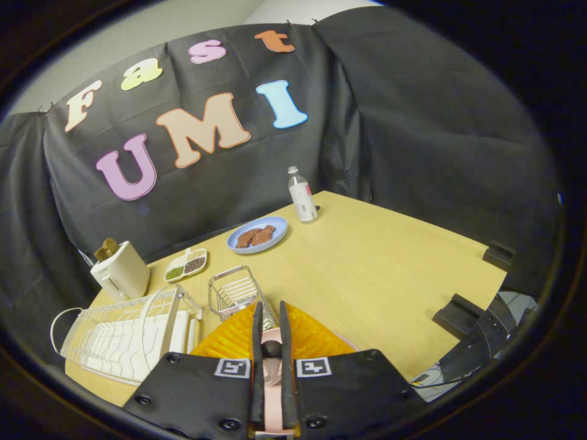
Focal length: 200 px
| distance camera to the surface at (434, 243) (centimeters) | 39 |
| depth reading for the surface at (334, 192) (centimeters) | 107 |
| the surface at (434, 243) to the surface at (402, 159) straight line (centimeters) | 67 |
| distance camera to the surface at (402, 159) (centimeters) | 88 |
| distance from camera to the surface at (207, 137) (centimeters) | 79 |
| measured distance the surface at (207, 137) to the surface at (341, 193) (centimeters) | 76 |
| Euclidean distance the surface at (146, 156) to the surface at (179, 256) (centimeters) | 57 |
